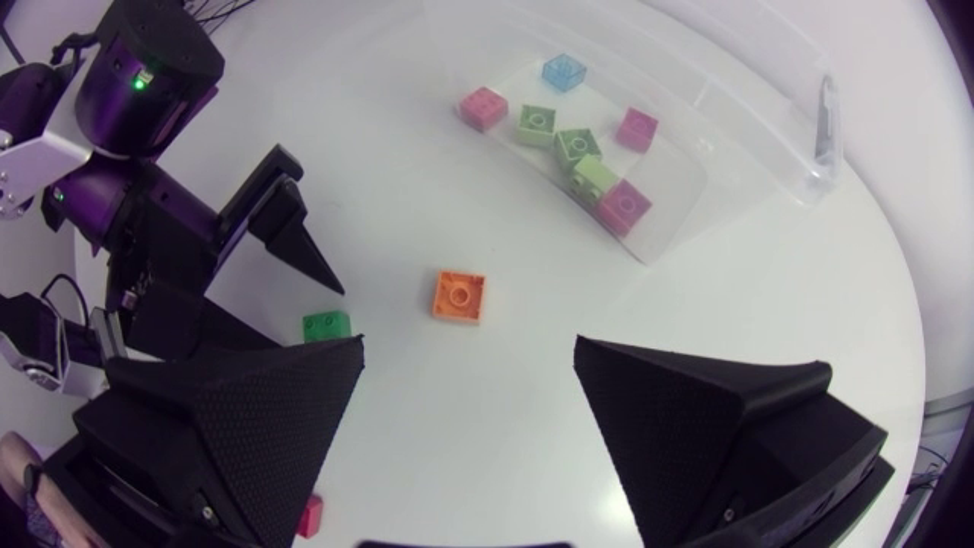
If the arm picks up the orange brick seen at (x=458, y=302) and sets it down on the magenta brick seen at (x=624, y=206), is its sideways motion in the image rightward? Yes
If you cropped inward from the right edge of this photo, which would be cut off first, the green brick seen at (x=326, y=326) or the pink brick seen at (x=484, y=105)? The pink brick
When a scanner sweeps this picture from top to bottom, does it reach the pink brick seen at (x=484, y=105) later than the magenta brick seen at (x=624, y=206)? No
